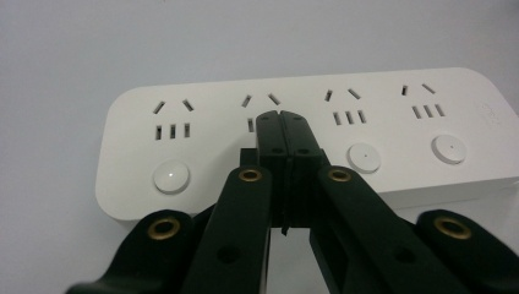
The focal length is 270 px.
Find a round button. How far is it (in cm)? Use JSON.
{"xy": [171, 172], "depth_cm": 11.1}
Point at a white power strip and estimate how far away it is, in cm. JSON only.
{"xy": [419, 126], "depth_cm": 13.0}
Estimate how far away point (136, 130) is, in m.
0.122
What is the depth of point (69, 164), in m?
0.144
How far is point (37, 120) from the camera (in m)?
0.157
